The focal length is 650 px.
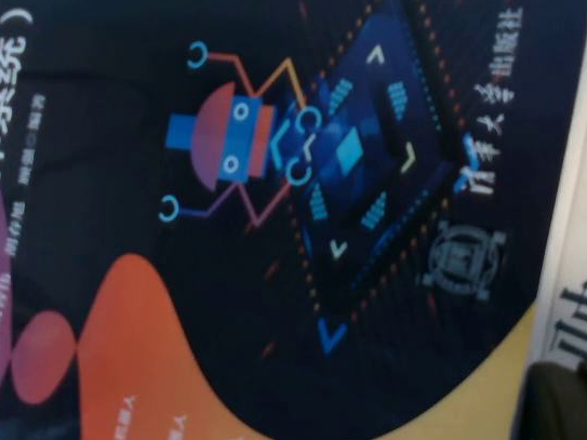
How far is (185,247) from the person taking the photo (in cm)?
18.3

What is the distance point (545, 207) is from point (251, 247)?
7.3cm

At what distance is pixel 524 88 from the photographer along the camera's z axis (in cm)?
14.3

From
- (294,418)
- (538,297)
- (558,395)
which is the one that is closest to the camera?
(558,395)

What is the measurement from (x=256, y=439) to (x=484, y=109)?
0.318 ft

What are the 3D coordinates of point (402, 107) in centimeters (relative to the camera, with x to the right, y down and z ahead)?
(2.6, -2.7, 15.5)

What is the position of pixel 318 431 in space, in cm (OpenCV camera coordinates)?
(0.6, 5.1, 15.7)

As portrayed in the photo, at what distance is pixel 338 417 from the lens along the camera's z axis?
0.15 meters

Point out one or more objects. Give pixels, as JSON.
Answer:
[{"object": "black cover", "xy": [293, 177]}]

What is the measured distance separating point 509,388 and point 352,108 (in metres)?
0.07

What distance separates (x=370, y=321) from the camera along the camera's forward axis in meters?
0.15

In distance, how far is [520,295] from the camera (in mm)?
139

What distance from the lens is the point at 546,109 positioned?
0.462 ft

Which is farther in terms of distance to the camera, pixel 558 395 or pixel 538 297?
pixel 538 297

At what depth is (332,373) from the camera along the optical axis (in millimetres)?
157

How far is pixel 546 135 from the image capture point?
140mm

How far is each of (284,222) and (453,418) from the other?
6.2 cm

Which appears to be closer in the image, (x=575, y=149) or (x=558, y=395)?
(x=558, y=395)
